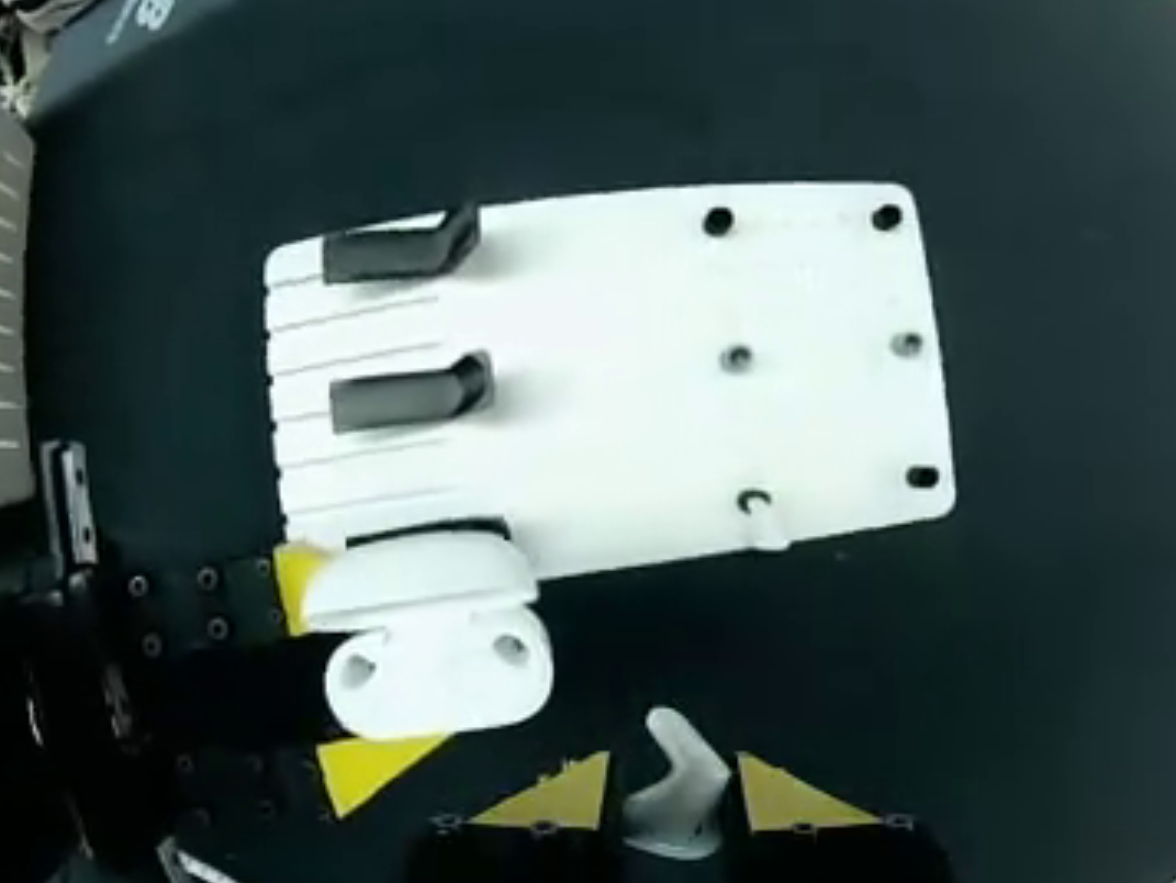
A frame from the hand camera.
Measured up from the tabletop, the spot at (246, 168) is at 0.0 cm.
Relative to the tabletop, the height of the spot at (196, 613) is 14.9 cm.
